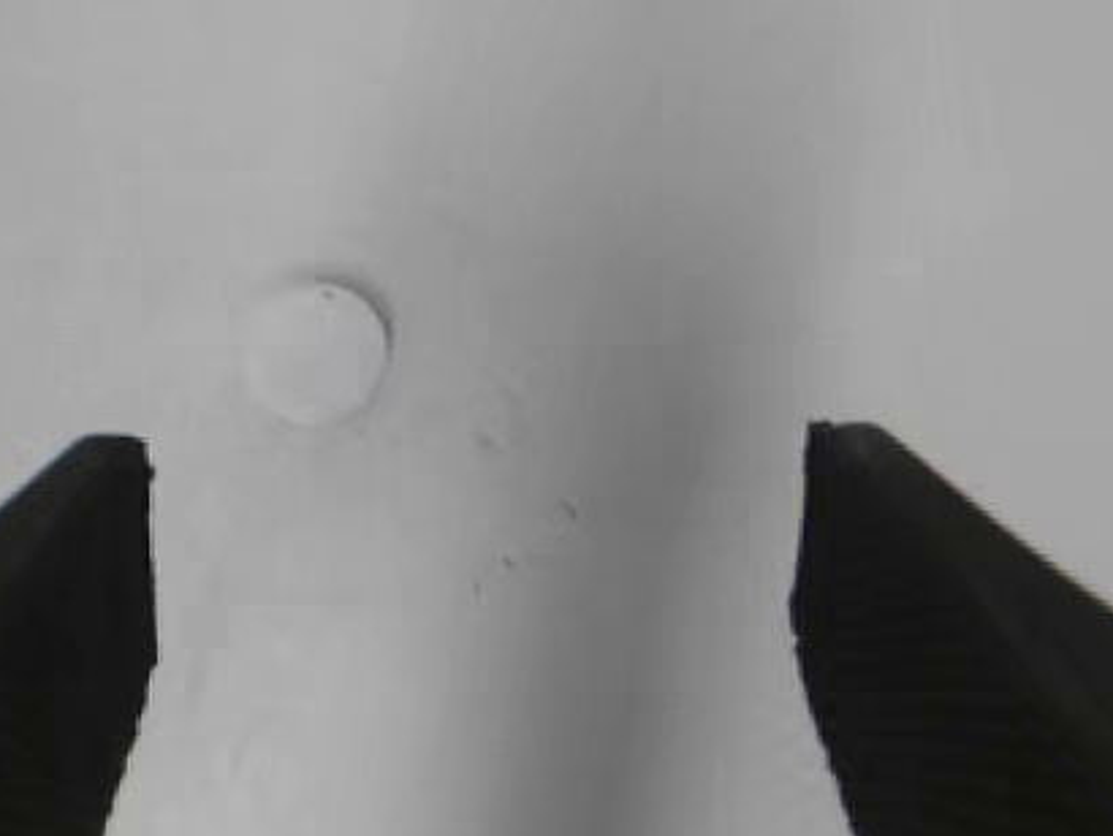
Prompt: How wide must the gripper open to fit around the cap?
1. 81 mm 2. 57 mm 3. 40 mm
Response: 3.

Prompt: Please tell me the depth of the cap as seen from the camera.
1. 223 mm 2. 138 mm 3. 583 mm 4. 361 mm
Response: 4.

